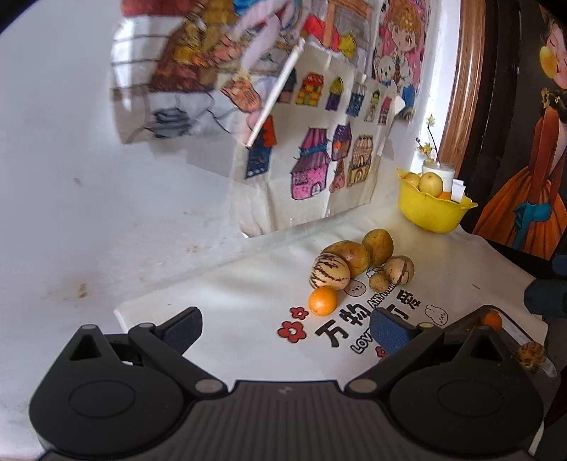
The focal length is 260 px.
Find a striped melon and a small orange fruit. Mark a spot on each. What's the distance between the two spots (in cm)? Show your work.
Striped melon: at (330, 272), depth ≈ 31.4 cm
Small orange fruit: at (493, 319), depth ≈ 29.4 cm
Difference in the image plane ≈ 27.1 cm
Depth difference = 31.4 − 29.4 = 2.0 cm
Distance = √(difference in the image plane² + depth difference²) = √(27.1² + 2.0²) = 27.2 cm
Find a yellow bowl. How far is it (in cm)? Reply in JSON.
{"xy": [431, 209], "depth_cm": 51.1}
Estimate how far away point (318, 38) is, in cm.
26.8
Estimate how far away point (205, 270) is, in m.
0.333
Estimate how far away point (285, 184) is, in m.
0.366
